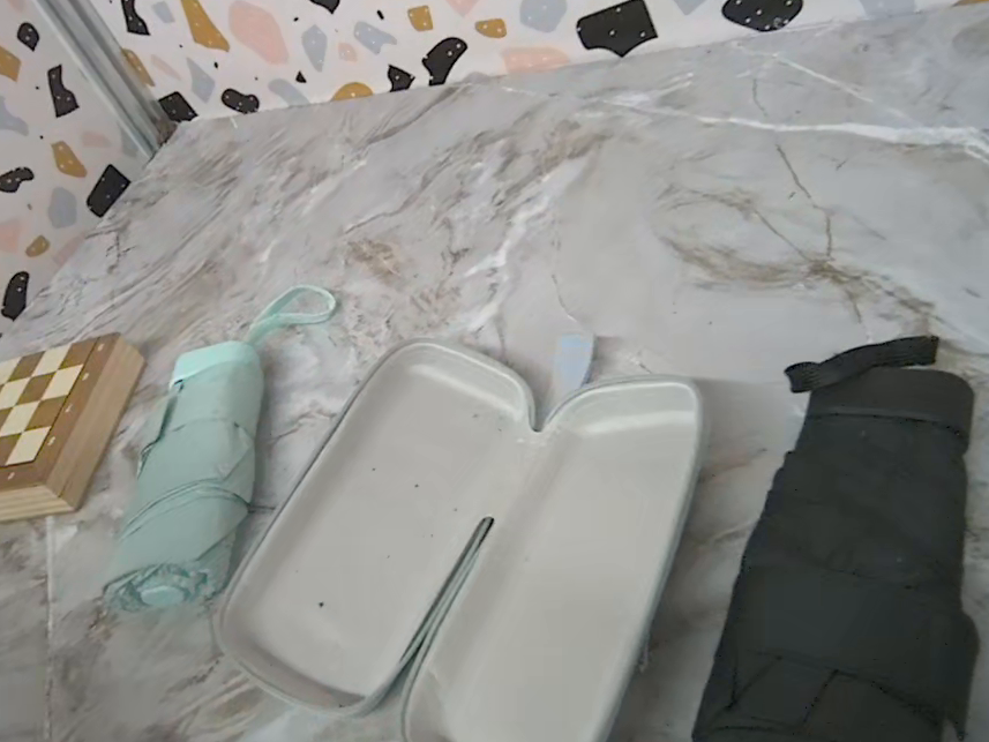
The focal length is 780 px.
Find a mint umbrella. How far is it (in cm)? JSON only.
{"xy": [185, 491], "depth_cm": 39.5}
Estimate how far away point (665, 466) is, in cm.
31.8
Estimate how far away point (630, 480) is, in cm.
32.9
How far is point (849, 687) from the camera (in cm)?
22.3
